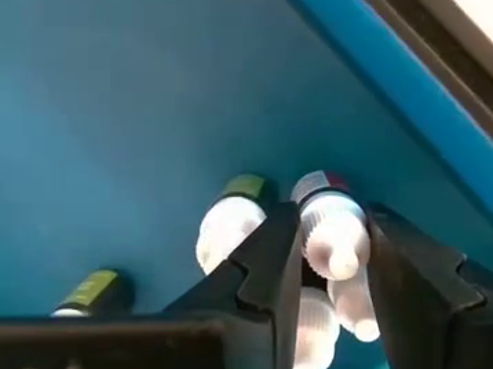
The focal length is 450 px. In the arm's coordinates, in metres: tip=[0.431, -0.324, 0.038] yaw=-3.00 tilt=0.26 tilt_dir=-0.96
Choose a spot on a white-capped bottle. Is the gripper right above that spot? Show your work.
White-capped bottle: at (333, 238)
Going straight down, the gripper lands at: (334, 218)
Error right in the image ~ 0.000 m
Error up in the image ~ 0.000 m
Image right, in the arm's axes = (cos(yaw), sin(yaw)) = (cos(-3.00), sin(-3.00)) = (-0.990, -0.141)
Image up, in the arm's axes = (-sin(yaw), cos(yaw)) = (0.141, -0.990)
Move = error right * image right + error up * image up = 0.000 * (-0.990, -0.141) + 0.000 * (0.141, -0.990) = (0.000, 0.000) m
New position = tip + move = (0.431, -0.324) + (0.000, 0.000) = (0.431, -0.324) m
Distance to move = sqrt(0.000**2 + 0.000**2) = 0.000 m
Lined up (within 0.02 m)? 0.000 < 0.02, so yes
